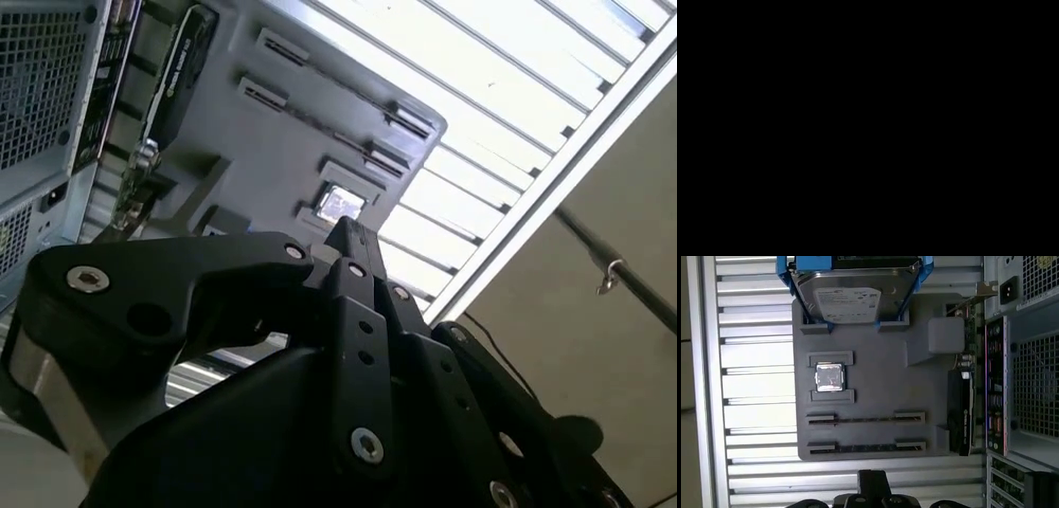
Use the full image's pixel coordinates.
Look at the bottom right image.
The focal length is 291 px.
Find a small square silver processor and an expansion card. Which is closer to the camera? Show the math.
Small square silver processor: pixel (830, 377), depth ≈ 35.5 cm
Expansion card: pixel (961, 412), depth ≈ 30.2 cm
Compare the depths: 30.2 < 35.5
Answer: expansion card
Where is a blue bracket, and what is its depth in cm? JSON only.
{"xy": [782, 261], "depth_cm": 20.8}
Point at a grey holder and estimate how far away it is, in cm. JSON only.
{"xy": [873, 378], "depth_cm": 36.6}
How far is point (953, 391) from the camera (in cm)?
32.0
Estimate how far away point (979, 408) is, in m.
0.38
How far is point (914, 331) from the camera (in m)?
0.36
